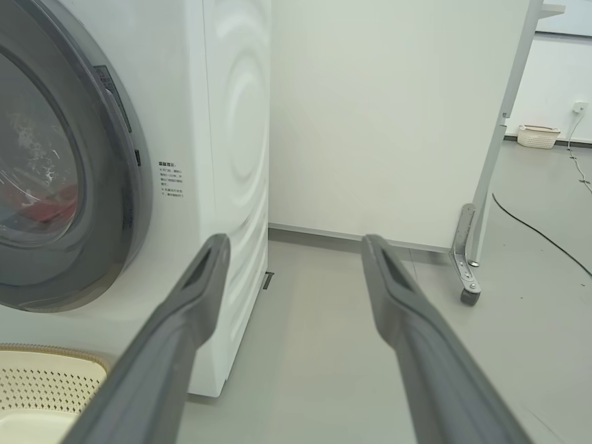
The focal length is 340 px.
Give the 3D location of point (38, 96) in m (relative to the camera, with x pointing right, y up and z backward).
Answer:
(-0.309, 0.150, -0.390)

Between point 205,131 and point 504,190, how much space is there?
1912mm

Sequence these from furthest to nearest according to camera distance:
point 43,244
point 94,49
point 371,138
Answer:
point 371,138 → point 43,244 → point 94,49

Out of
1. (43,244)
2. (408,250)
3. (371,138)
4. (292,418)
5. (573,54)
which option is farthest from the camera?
(573,54)

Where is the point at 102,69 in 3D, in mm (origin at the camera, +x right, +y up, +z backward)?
(-206, 162, -352)

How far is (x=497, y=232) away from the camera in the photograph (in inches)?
54.09

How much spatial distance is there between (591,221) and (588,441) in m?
1.306

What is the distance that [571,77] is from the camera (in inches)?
109.96

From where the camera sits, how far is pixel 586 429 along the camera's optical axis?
1.963ft

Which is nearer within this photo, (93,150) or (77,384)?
(93,150)

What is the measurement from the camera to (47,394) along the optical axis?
21.47 inches

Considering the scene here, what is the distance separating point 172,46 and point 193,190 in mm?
158

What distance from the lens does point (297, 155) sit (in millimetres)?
1007

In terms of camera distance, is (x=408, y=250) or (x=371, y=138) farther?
(x=408, y=250)

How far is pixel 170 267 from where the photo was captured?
47.1 cm

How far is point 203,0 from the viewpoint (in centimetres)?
36.9

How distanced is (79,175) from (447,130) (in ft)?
2.838

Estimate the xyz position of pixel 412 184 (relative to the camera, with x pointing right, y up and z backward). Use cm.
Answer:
(33.4, 10.8, -99.6)

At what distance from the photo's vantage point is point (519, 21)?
0.793 m

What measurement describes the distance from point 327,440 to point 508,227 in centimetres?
124.0

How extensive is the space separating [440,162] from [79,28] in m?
0.877

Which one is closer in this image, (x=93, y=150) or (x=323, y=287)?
(x=93, y=150)

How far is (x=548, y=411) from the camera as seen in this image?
63.4 centimetres
